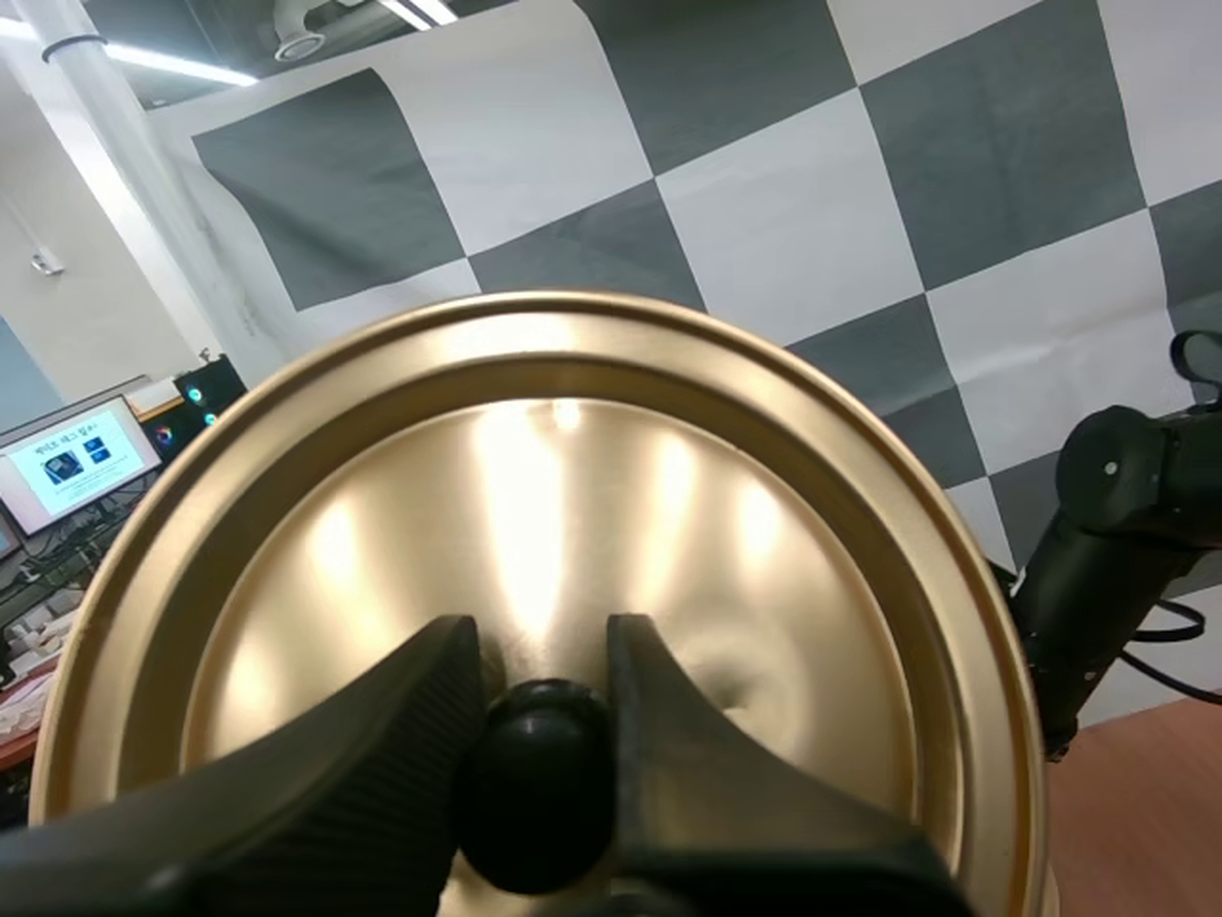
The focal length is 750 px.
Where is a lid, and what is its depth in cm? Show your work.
Pixel: (531, 463)
Edges: (122, 536), (1009, 625)
Span in the image = sqrt((1009 - 122)^2 + (625 - 536)^2) = 891 px
True span ≈ 16.1 cm
Distance from the camera = focal length * true span / span in the image = 750 * 16.1 / 891 = 13.6 cm
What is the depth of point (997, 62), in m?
0.510
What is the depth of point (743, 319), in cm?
58.3
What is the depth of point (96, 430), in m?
3.233
